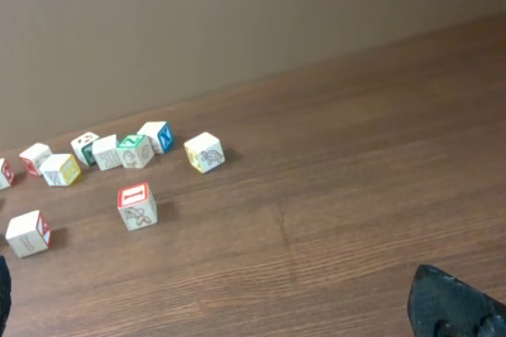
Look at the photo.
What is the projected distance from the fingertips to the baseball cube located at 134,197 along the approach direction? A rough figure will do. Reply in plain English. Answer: The baseball cube located at 134,197 is 0.26 m ahead.
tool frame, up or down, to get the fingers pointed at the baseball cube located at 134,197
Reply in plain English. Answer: In the tool frame, the vertical direction toward the baseball cube located at 134,197 is down.
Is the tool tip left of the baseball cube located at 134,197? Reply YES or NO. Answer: NO
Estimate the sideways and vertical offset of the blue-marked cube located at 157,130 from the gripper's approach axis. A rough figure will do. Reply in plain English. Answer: Shift 0.07 m to the left and 0.13 m down.
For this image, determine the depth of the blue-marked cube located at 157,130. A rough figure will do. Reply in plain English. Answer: It's about 0.50 m away.
